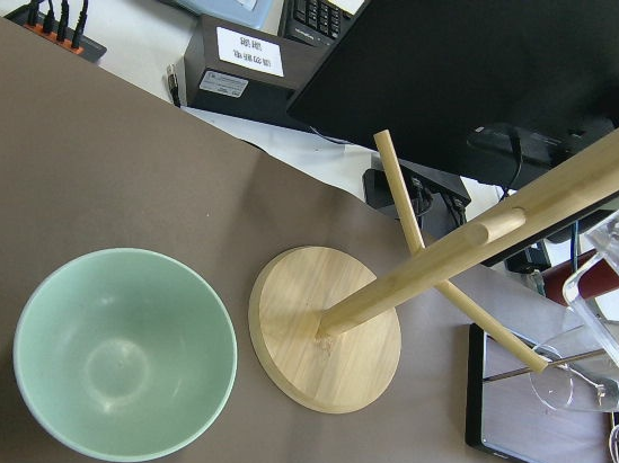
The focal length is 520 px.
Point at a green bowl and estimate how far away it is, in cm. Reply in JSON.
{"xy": [124, 346], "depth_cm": 36.3}
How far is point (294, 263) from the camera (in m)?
0.46
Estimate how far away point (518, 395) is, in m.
0.53
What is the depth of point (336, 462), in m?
0.42
